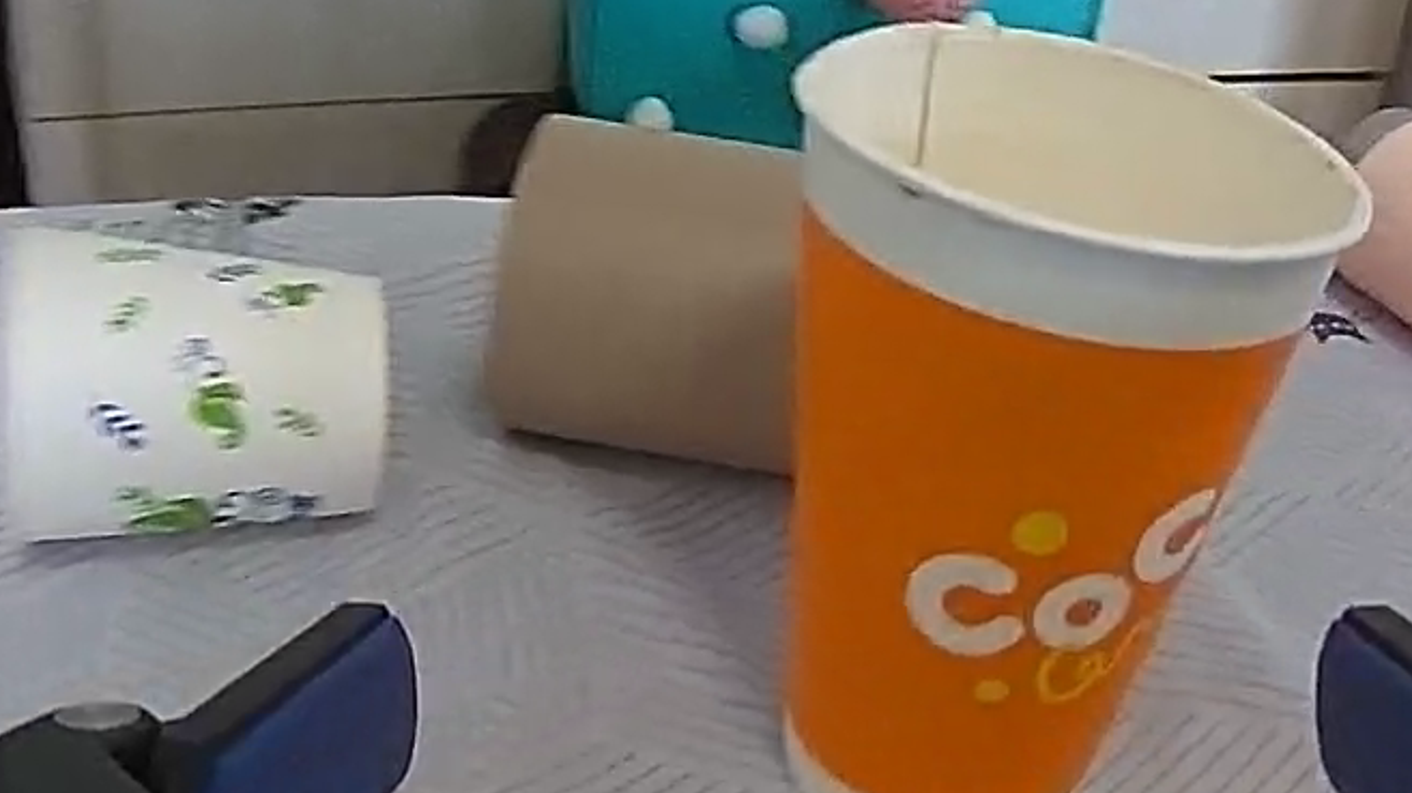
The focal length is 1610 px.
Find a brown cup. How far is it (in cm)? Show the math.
Position in the image: (647, 312)
Edge pixels: (630, 452), (678, 133)
Apparent size = √((678 - 630)² + (452 - 133)²) = 323 px
Real size ≈ 7.1 cm
Depth = focal length × real size / apparent size = 1610 × 7.1 / 323 = 35.4 cm
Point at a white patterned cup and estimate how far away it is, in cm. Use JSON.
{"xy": [185, 387], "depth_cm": 29.1}
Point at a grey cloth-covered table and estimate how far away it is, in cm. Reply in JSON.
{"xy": [572, 688], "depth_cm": 29.8}
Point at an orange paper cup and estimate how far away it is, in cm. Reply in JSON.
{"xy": [1034, 463], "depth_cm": 22.5}
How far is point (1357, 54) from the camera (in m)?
1.240
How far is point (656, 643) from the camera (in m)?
0.313
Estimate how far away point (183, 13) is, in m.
0.887
